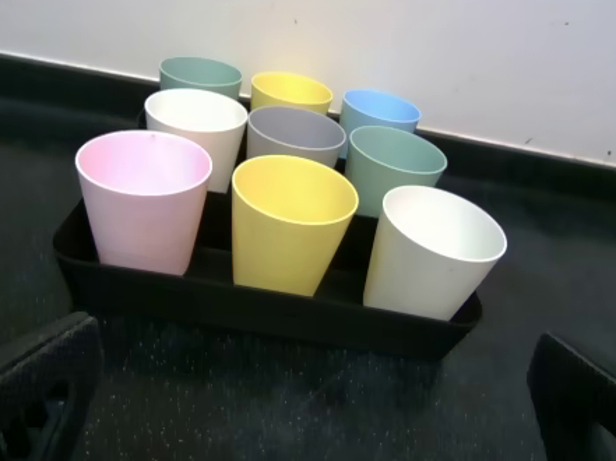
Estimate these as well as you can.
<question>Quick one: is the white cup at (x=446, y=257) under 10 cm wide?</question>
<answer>Yes.</answer>
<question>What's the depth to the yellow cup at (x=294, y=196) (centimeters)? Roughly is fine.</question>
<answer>Approx. 31 cm.</answer>
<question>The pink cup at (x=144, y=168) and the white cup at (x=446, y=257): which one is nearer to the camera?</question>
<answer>The white cup.</answer>
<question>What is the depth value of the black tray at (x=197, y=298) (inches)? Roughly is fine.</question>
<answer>Approx. 11 in.</answer>
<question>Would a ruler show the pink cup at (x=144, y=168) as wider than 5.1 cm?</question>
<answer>Yes.</answer>
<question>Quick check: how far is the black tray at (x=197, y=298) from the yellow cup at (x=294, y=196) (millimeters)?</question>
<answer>Approx. 95 mm.</answer>
